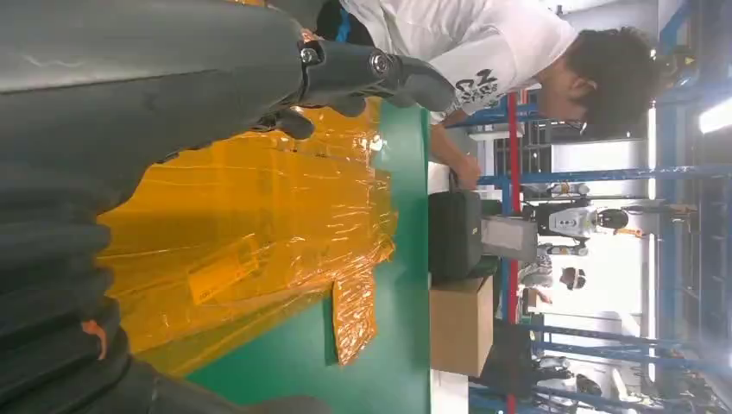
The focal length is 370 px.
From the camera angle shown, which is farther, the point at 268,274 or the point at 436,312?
the point at 436,312

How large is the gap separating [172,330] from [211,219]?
3.73 inches

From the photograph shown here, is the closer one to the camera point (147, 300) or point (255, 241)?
point (147, 300)

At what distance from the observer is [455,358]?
94.4 centimetres

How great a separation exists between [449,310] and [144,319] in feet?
2.579

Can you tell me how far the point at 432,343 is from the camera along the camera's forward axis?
3.163 ft

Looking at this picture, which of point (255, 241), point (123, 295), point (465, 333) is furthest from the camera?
point (465, 333)

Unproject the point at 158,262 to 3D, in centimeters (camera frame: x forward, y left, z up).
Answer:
(27.8, 16.1, -4.1)

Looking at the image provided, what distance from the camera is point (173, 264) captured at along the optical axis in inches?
11.39

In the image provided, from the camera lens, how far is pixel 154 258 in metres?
0.275

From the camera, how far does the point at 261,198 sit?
1.243ft

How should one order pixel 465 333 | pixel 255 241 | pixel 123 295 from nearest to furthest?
1. pixel 123 295
2. pixel 255 241
3. pixel 465 333

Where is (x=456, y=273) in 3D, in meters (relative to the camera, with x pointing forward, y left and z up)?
(0.947, -0.217, -0.166)

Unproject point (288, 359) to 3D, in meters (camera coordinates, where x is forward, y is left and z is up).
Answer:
(0.431, 0.097, -0.176)

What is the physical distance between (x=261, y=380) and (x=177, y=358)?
0.379ft

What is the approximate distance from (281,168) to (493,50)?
55.8cm

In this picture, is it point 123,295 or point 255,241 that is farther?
point 255,241

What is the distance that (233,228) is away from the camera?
0.346 m

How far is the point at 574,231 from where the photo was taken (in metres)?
3.135

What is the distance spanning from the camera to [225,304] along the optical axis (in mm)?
340

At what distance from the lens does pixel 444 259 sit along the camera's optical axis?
37.53 inches

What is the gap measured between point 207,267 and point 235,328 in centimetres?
7.4

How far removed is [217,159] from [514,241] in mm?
1122
